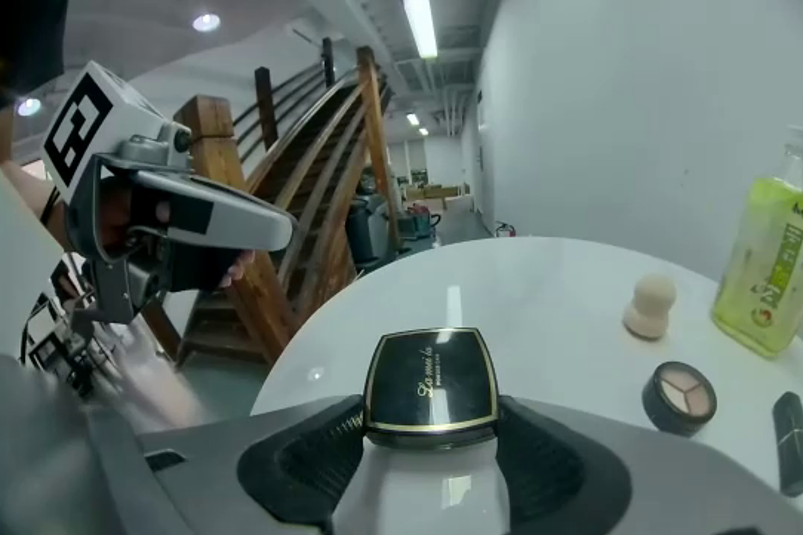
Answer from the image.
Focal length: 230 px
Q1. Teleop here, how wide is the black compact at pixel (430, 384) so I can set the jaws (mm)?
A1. 62 millimetres

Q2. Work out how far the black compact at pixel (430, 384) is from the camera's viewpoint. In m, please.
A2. 0.101 metres

